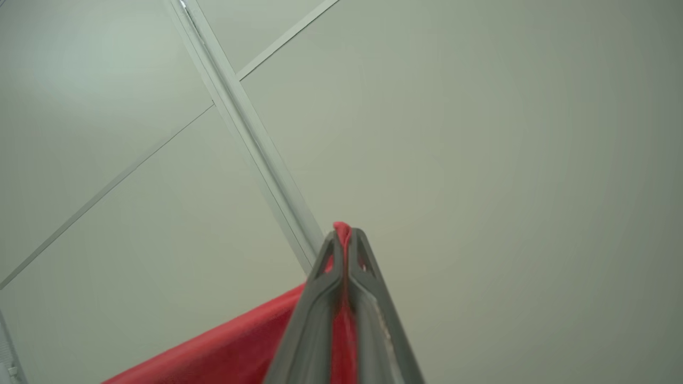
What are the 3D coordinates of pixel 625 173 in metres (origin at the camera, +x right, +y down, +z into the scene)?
(0.426, -0.061, 0.376)

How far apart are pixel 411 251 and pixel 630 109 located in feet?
1.30

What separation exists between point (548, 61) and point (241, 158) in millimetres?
540

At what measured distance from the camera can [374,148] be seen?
0.48m

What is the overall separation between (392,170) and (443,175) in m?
0.09

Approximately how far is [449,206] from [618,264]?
0.26 metres

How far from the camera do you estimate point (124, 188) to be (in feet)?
1.85

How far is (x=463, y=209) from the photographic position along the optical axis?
44.4cm

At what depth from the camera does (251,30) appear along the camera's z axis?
0.50 m

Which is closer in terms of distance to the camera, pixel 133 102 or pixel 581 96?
pixel 581 96

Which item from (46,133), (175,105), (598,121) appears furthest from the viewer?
(46,133)

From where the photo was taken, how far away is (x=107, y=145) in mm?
565

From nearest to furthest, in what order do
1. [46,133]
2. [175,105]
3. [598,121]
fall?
1. [598,121]
2. [175,105]
3. [46,133]

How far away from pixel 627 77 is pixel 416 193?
14.15 inches

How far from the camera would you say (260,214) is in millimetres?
481

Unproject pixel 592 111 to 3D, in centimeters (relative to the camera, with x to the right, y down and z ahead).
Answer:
(38.7, -15.8, 39.0)

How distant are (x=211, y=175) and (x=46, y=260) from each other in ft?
1.60

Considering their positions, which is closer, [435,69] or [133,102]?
[435,69]

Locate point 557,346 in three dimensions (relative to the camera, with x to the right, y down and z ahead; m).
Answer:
(0.337, 0.208, 0.398)

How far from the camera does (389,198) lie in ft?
1.57

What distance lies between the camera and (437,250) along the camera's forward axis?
0.46 meters

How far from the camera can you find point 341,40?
1.586 feet

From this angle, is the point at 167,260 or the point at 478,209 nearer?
the point at 478,209
